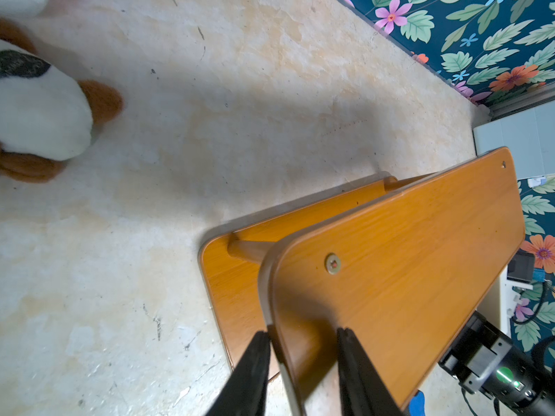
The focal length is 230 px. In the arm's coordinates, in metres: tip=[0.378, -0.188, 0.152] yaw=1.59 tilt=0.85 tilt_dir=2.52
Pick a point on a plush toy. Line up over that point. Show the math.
Plush toy: at (43, 110)
Going straight down, the gripper lands at: (307, 340)
Gap right in the picture ≈ -0.115 m
Gap up in the picture ≈ 0.111 m
Picture right, in the arm's axes = (cos(yaw), sin(yaw)) = (cos(1.59), sin(1.59)) = (-0.019, 1.000)
Picture up, in the arm's axes = (-sin(yaw), cos(yaw)) = (-1.000, -0.019)
Move = gap right × picture right + gap up × picture up = -0.115 × (-0.019, 1.000) + 0.111 × (-1.000, -0.019) = (-0.109, -0.117) m
Goal = tip + move = (0.378, -0.188) + (-0.109, -0.117) = (0.269, -0.305) m
Distance to move = √((-0.109)² + (-0.117)²) = 0.160 m
Lined up before moving (within 0.02 m)? 0.160 ≥ 0.02, so no
